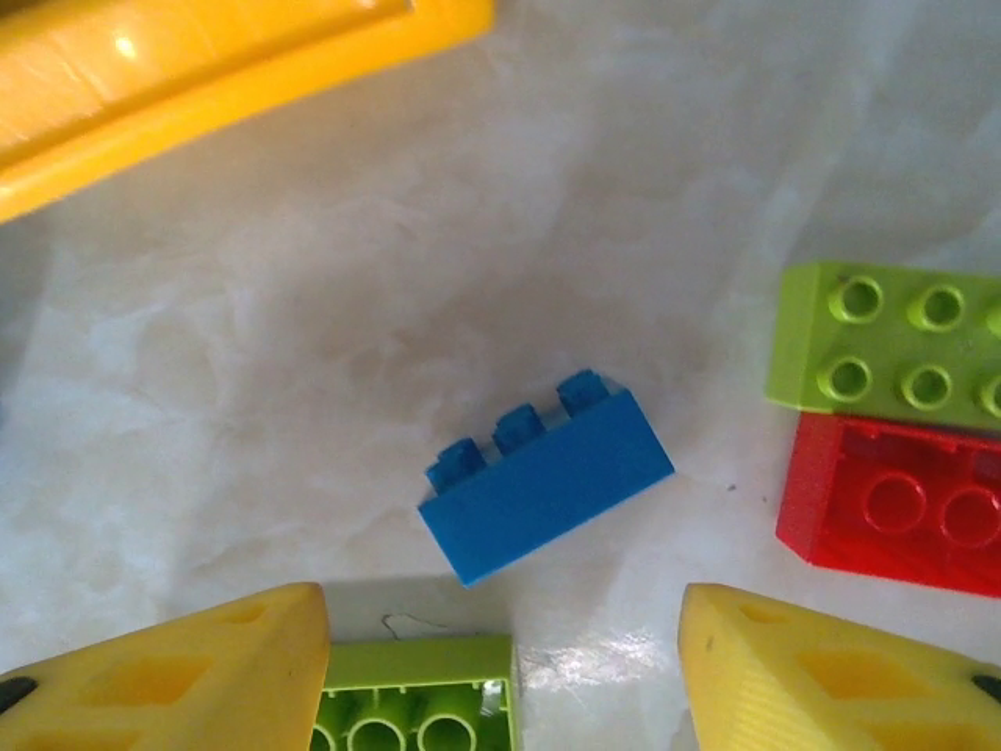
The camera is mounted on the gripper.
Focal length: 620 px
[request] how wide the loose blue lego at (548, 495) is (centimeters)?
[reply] 2.8 centimeters.
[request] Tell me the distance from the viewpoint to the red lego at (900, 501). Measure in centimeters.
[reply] 12.7 centimeters.
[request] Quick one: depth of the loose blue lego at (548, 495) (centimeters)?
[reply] 12.0 centimeters.
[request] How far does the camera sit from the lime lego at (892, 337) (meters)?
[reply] 0.124 meters.
